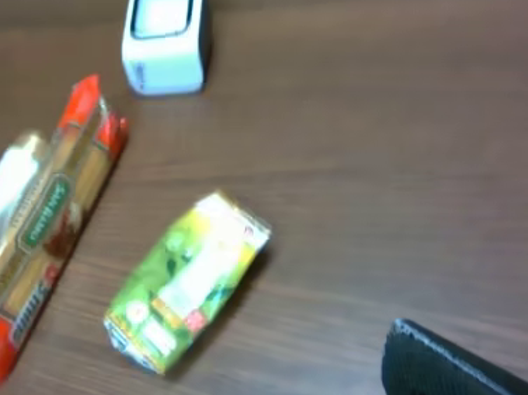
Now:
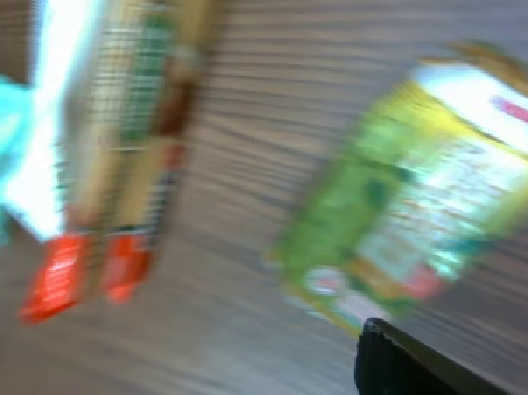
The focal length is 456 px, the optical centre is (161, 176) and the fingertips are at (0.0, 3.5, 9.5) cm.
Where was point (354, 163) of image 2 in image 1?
[161, 251]
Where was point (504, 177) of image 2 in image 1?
[232, 252]
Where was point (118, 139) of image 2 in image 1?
[21, 242]
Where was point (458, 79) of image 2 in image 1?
[211, 203]
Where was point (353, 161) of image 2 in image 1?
[161, 250]
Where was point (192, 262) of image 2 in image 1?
[49, 361]
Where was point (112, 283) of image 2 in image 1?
out of view
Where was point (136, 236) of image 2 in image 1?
[12, 326]
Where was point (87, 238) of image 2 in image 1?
out of view
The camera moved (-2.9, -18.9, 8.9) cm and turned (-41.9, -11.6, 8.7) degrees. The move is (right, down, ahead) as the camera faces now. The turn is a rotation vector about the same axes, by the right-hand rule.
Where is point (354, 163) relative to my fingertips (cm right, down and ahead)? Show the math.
Same point in image 1: (161, 251)
Lens distortion: small
Corrected for the turn = (161, 251) rotated by (41.9, 11.6, -8.7) degrees = (251, -128)
Shift in y = -128 - 163 = -291 px
Pixels from centre = -128 - 176 = -304 px
Depth = (focal length · move down - pixels from centre · move ahead) / shift = (456 · (-18.9) - (-304) · 8.9) / (-291) = (-8618.4 - (-2705.6)) / (-291) = -5912.8 / (-291) = 20.3 cm
Right of the camera = (x - centre x) · depth / focal length = (354 - 161) · 20.3 / 456 = 8.6 cm
Down from the camera = (y - centre y) · depth / focal length = (163 - 176) · 20.3 / 456 = -0.6 cm
From the fingertips = (right, down, depth) - fingertips = (8.6, -0.6, 20.3) - (0.0, 3.5, 9.5) = (8.6, -4.1, 10.8) cm
If I closed now, would that point be between the fingertips? no
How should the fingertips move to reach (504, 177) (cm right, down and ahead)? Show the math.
Same point in image 1: (232, 252)
Lens distortion: small
Corrected for the turn = (232, 252) rotated by (41.9, 11.6, -8.7) degrees = (342, -146)
Shift in y = -146 - 177 = -323 px
Pixels from centre = -146 - 176 = -322 px
Depth = (focal length · move down - pixels from centre · move ahead) / shift = (456 · (-18.9) - (-322) · 8.9) / (-323) = (-8618.4 - (-2865.8)) / (-323) = -5752.6 / (-323) = 17.8 cm
Right of the camera ≈ 13.6 cm
Down from the camera ≈ 0.0 cm
From the fingertips = (right, down, depth) - fingertips = (13.6, 0.0, 17.8) - (0.0, 3.5, 9.5) = (13.6, -3.5, 8.3) cm
If I closed now, would that point be between the fingertips? no
